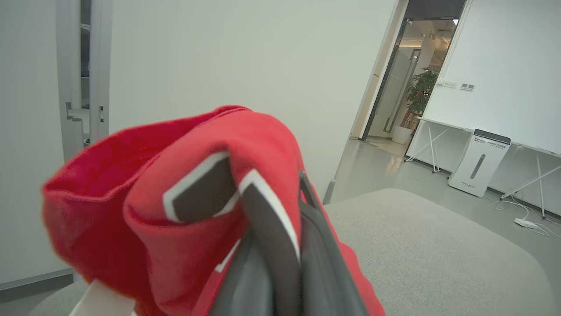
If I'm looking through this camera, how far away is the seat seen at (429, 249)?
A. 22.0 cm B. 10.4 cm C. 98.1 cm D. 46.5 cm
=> D.
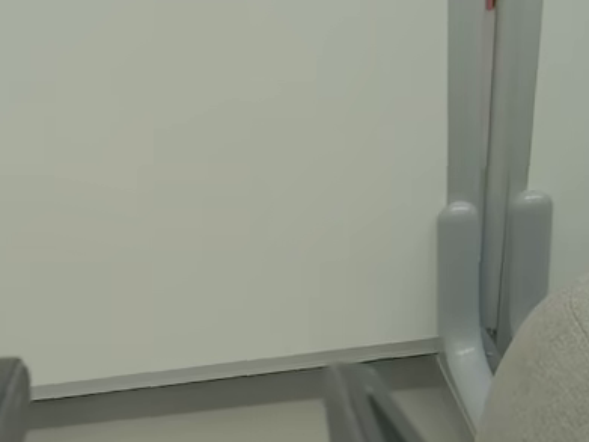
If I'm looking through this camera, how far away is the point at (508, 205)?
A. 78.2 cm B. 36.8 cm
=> A.
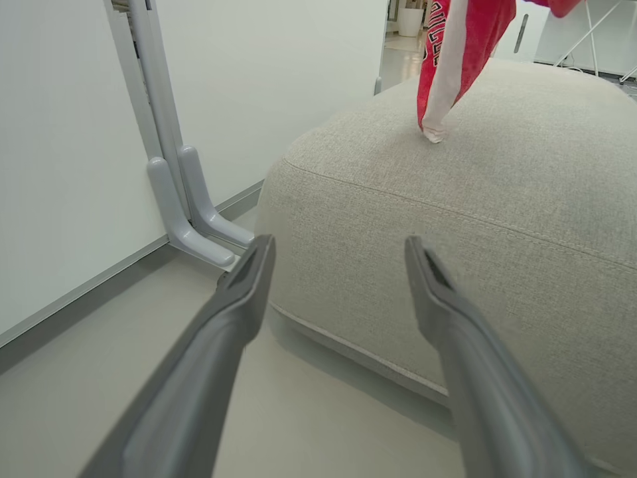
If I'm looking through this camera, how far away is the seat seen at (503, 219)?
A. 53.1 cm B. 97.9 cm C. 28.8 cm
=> C.
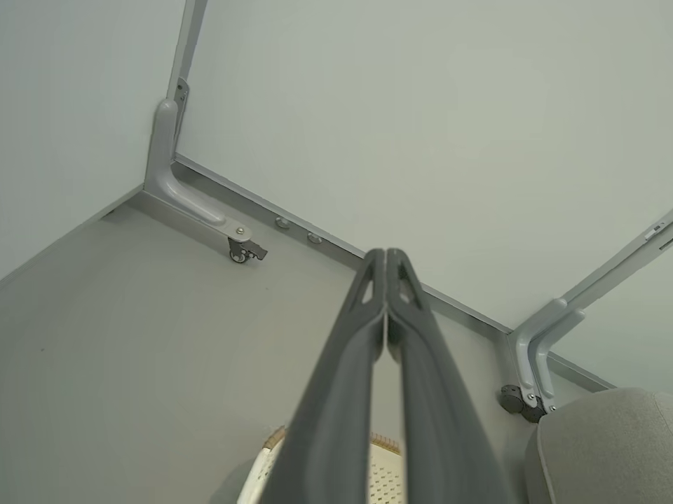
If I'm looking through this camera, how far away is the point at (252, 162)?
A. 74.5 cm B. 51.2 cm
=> A.
